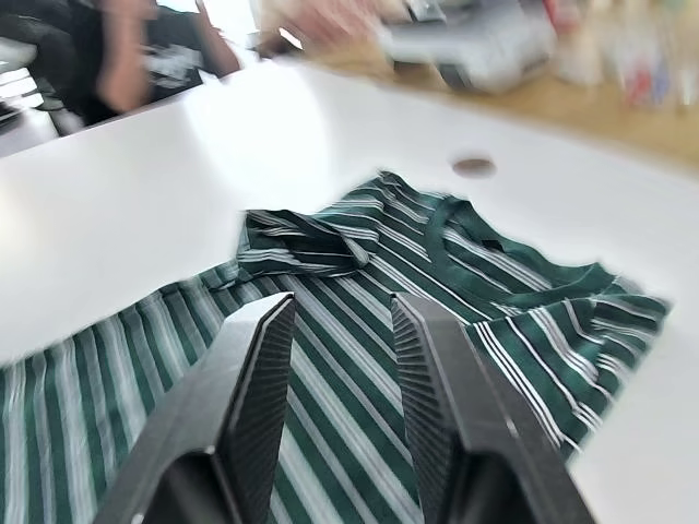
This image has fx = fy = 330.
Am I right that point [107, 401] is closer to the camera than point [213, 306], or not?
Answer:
yes
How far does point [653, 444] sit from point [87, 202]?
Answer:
approx. 23.9 inches
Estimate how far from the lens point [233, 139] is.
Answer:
approx. 21.5 inches
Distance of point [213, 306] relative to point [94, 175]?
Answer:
approx. 15.5 inches
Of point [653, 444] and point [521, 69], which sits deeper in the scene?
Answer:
point [521, 69]
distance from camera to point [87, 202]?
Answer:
approx. 17.3 inches
